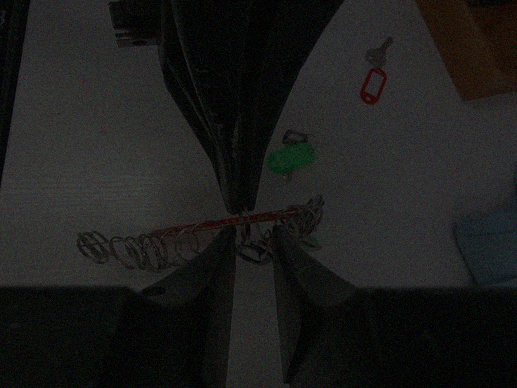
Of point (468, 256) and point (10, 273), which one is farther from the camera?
Point (468, 256).

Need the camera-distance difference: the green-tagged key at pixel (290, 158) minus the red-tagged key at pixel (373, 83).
About -0.054 m.

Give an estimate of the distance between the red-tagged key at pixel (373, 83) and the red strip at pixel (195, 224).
About 0.246 m.

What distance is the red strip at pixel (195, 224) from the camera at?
About 0.260 m.

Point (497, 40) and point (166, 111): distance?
About 0.413 m.

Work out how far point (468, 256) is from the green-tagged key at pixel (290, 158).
About 0.198 m.

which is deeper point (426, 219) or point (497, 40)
Point (497, 40).

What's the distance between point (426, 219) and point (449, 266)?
About 0.050 m.

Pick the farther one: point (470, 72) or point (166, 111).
Point (470, 72).

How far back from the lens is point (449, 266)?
About 0.309 m.

